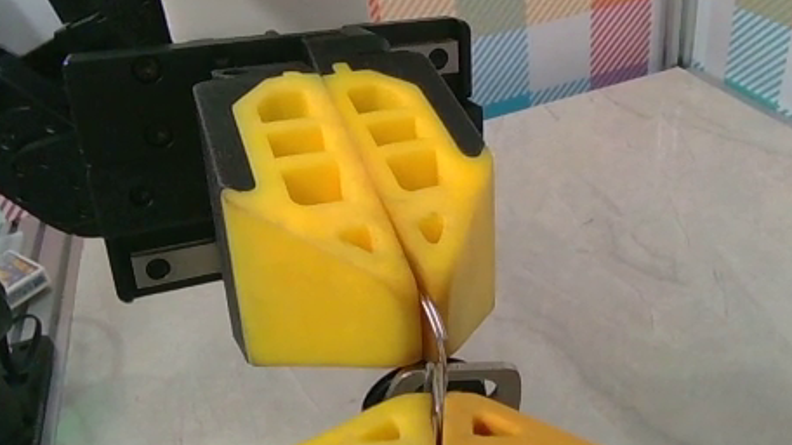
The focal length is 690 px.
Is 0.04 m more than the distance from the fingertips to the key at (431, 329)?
yes
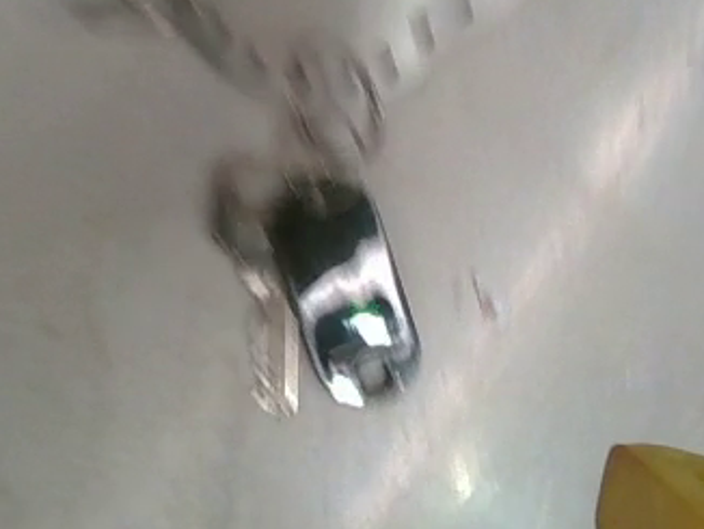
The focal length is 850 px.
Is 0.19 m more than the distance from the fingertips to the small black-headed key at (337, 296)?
yes
